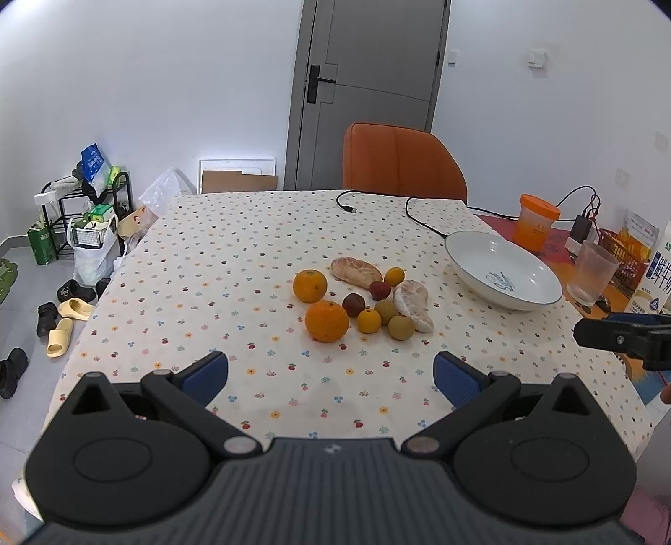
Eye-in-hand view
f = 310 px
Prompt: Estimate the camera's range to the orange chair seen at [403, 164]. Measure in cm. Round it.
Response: Around 88 cm.

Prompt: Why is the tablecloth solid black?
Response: It isn't; it's off-white with small colourful prints.

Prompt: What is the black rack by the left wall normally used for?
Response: It is normally used for holding and storing household items.

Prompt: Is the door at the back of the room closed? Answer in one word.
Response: Yes

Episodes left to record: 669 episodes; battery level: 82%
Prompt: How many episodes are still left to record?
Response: There are 669 episodes left to record.

